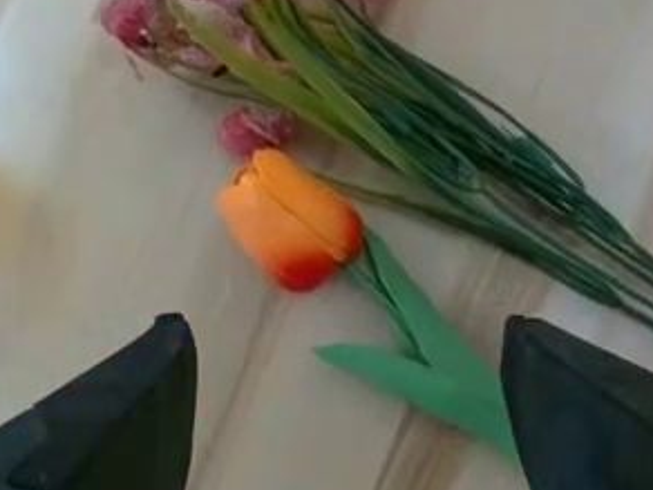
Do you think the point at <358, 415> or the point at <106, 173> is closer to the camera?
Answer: The point at <358, 415>.
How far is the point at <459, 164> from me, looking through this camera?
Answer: 22.8 cm.
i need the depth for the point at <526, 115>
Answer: 24.0 cm.
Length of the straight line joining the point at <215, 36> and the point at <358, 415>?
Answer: 12.4 cm.
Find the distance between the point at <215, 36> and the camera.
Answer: 21.0 cm.
